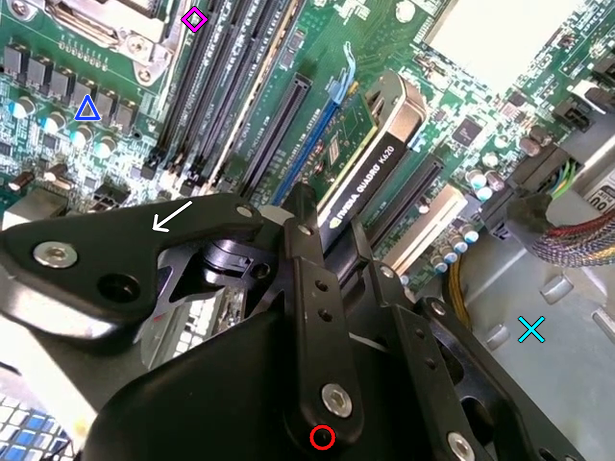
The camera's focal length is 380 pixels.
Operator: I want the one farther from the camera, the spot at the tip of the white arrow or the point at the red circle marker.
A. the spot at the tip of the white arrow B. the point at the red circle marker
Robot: A. the spot at the tip of the white arrow
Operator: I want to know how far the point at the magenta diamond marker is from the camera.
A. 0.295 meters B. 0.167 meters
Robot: B. 0.167 meters
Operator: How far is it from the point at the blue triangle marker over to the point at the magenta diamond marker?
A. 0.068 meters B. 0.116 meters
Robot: A. 0.068 meters
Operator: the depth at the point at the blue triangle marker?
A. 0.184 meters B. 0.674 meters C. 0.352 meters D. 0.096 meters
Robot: A. 0.184 meters
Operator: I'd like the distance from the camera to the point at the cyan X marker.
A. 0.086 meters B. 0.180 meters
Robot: B. 0.180 meters
